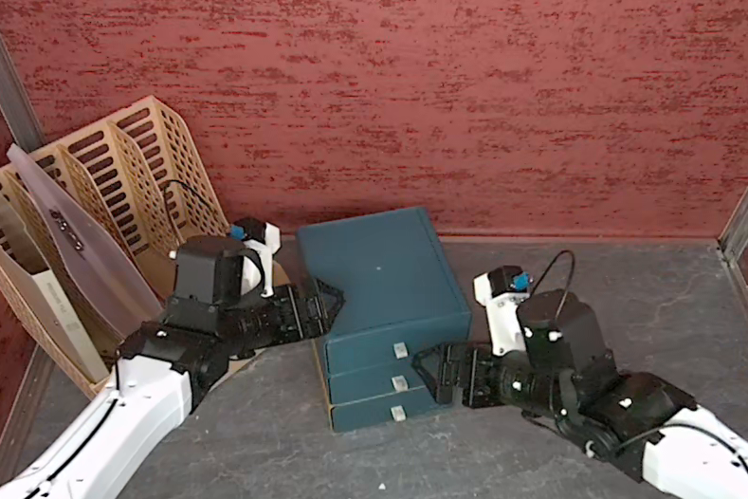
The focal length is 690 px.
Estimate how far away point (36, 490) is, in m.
0.46
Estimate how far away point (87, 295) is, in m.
0.84
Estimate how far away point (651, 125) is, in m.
1.09
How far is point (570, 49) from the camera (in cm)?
98.5
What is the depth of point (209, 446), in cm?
97.9
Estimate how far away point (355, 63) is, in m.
1.00
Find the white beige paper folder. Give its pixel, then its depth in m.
(33, 261), 0.794 m
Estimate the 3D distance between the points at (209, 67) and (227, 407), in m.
0.50
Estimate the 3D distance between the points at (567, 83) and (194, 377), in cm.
72.8
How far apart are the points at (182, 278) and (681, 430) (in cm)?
45.2
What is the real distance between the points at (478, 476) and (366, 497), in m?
0.16
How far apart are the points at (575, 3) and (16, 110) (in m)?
0.82
